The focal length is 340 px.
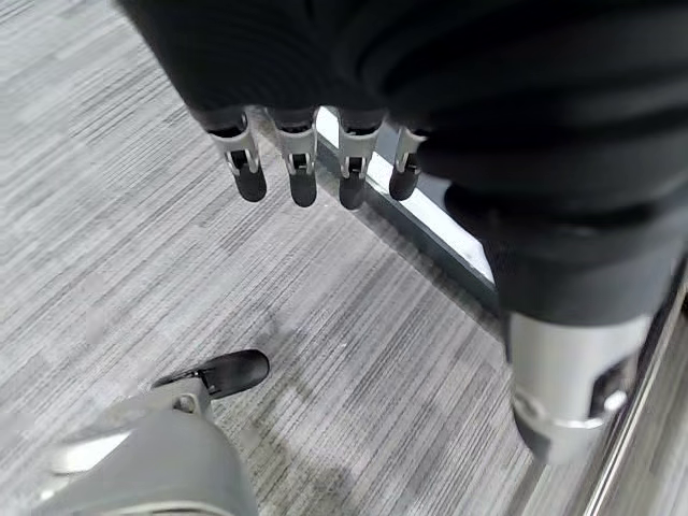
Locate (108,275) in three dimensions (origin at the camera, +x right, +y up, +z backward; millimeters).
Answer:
(-396, 2, -550)

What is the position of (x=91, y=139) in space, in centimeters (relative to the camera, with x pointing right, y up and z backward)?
(-46.2, 24.6, -60.1)

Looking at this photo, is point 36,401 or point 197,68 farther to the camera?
point 36,401

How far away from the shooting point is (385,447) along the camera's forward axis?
58.9 centimetres

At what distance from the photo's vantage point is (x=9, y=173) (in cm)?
55.2

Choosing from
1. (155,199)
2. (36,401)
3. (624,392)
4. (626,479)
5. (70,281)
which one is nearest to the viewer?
(624,392)

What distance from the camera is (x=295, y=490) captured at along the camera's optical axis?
538 millimetres

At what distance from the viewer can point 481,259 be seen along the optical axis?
1.847ft

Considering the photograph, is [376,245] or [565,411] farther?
[376,245]

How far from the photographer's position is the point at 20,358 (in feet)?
1.618

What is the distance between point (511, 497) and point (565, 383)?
72.4 centimetres

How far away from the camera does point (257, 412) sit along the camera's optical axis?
0.554 meters

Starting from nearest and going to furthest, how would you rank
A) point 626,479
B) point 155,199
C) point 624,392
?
1. point 624,392
2. point 155,199
3. point 626,479

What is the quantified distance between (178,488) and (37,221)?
611 mm

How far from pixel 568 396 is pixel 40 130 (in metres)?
0.829

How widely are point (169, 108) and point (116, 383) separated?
0.510 metres

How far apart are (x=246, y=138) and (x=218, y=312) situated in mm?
497

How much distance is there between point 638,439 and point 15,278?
1212 mm

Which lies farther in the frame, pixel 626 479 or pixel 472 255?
pixel 626 479

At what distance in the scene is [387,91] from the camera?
0.061 meters

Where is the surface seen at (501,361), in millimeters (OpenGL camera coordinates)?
(311, -175, -692)

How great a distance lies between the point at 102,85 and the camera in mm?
633

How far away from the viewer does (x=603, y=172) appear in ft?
0.148
